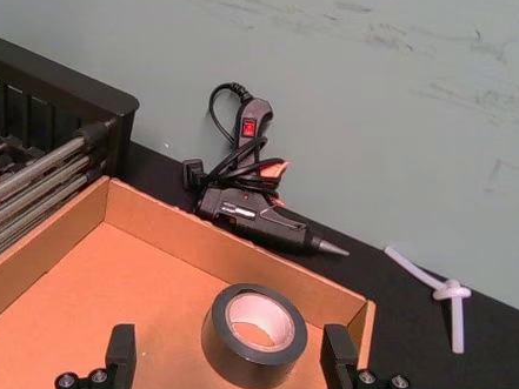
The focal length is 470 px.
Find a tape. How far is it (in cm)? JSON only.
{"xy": [248, 363], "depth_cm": 25.1}
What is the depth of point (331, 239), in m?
0.397
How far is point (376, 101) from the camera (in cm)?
34.1
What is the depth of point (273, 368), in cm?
25.2
